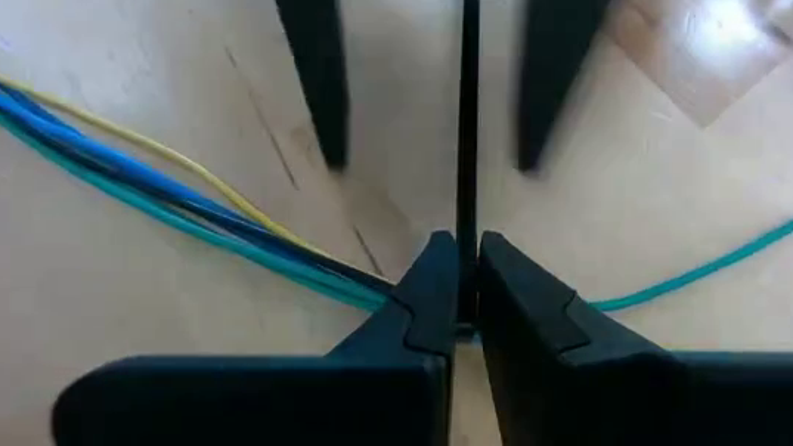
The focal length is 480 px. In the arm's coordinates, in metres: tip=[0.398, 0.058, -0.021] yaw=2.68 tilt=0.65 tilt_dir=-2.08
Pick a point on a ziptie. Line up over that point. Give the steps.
Ziptie: pixel (470, 90)
Going straight down, the gripper lands at: (475, 268)
Offset right in the image: about 0.000 m
Offset up in the image: about 0.050 m
Image right, in the arm's axes = (cos(yaw), sin(yaw)) = (cos(2.68), sin(2.68)) = (-0.895, 0.445)
Image up, in the arm's axes = (-sin(yaw), cos(yaw)) = (-0.445, -0.895)
Move = offset right * image right + offset up * image up = 0.000 * (-0.895, 0.445) + 0.050 * (-0.445, -0.895) = (-0.022, -0.045) m
Target = tip + move = (0.398, 0.058) + (-0.022, -0.045) = (0.376, 0.013) m
Length of the move = sqrt((-0.022)^2 + (-0.045)^2) = 0.050 m
Lined up already (within 0.02 m)? 0.050 >= 0.02, so no
